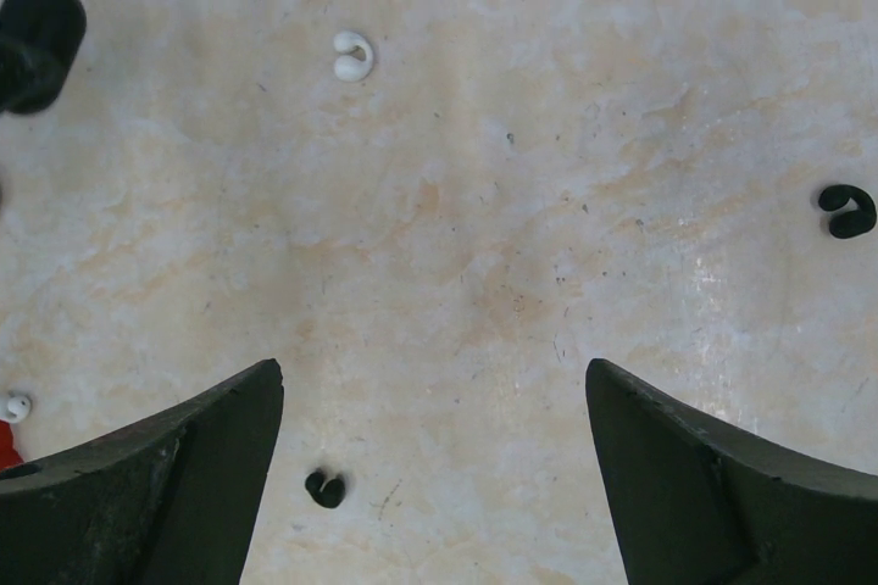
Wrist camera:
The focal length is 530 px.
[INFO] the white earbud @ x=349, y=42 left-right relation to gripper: left
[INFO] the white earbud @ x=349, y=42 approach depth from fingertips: 222 mm
